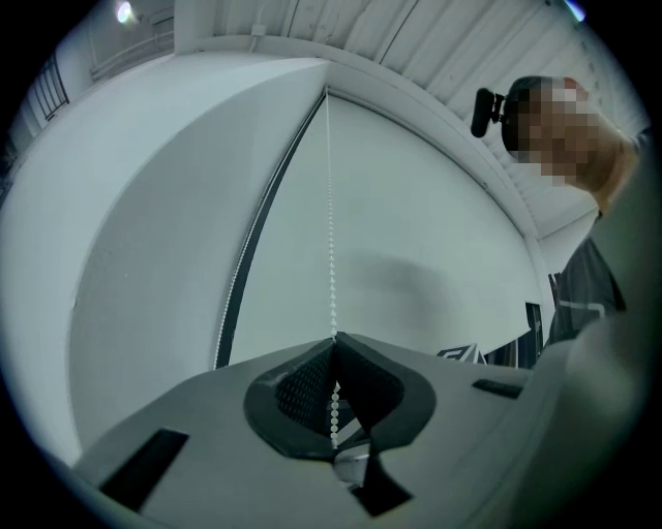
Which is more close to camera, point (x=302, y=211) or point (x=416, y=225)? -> Point (x=302, y=211).
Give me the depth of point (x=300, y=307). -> 9.4 in.
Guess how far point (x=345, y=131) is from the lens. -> 19.8 in.
